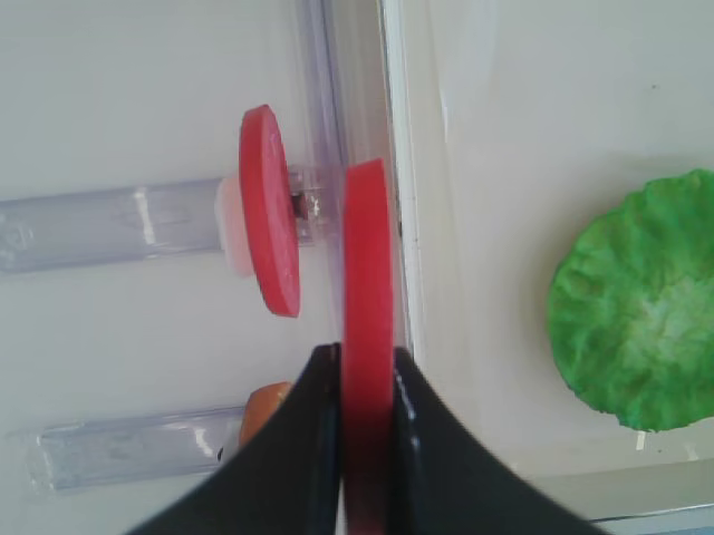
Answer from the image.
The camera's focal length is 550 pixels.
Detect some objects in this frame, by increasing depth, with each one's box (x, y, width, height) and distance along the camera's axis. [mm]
white tray: [0, 0, 388, 535]; 241 mm
green toy lettuce: [547, 169, 167, 262]; 244 mm
white tray: [385, 0, 329, 518]; 247 mm
clear plastic holder: [0, 168, 334, 105]; 253 mm
clear plastic holder: [25, 407, 218, 88]; 276 mm

